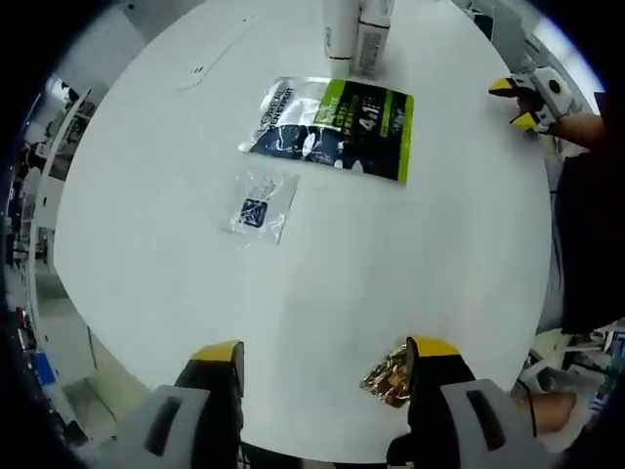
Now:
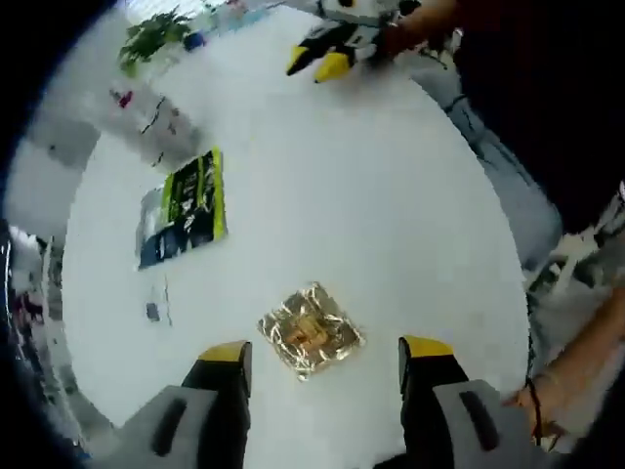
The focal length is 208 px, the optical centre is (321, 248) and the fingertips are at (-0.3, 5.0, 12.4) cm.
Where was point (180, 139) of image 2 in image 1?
[375, 58]
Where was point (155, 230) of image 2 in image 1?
[304, 122]
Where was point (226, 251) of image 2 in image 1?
[394, 199]
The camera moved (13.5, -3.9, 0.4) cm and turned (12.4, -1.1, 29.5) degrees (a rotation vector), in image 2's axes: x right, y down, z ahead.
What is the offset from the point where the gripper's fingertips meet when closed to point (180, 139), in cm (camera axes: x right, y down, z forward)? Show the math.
Same point in image 1: (375, 58)
Lens distortion: too large to triangulate
Depth: about 18.4 cm
Right of the camera: about -17.4 cm
Down from the camera: about -13.4 cm
Offset = (right, down, depth) - fingertips = (-17.4, -13.4, 18.4) - (-0.3, 5.0, 12.4) = (-17.1, -18.4, 6.0) cm
Between the fingers? no
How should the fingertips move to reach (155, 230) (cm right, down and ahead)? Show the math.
Same point in image 1: (304, 122)
Lens distortion: too large to triangulate
Depth: about 18.7 cm
Right of the camera: about -19.7 cm
Down from the camera: about -2.1 cm
Offset = (right, down, depth) - fingertips = (-19.7, -2.1, 18.7) - (-0.3, 5.0, 12.4) = (-19.4, -7.1, 6.3) cm
Between the fingers? no
